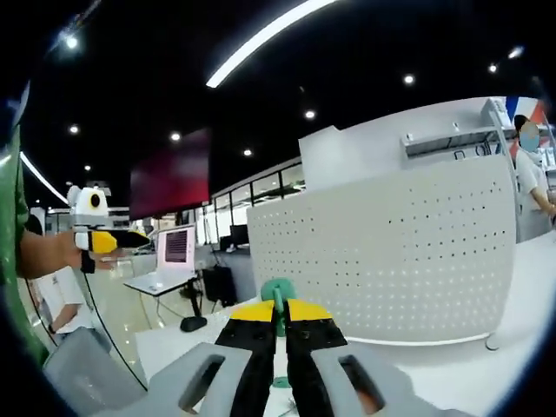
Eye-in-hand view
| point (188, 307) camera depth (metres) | 2.18 |
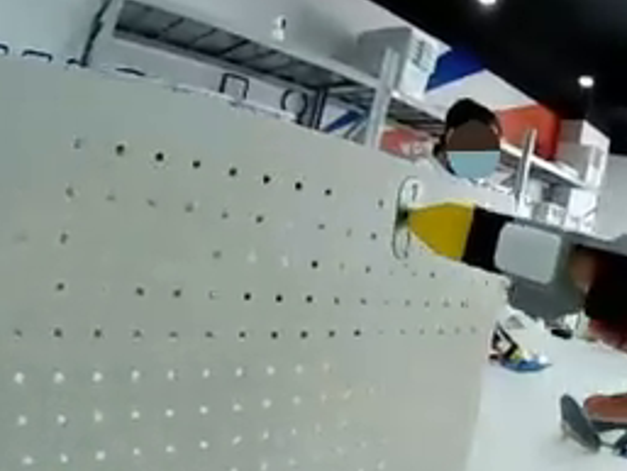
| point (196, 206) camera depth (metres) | 0.32 |
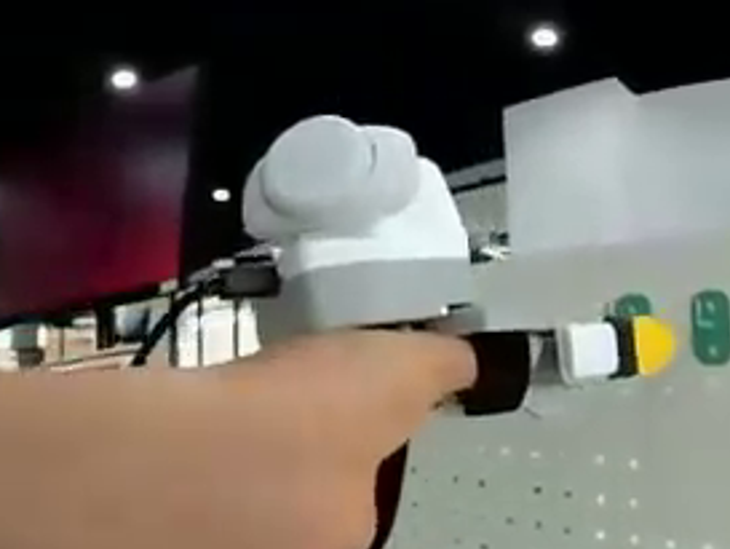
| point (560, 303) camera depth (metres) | 0.37 |
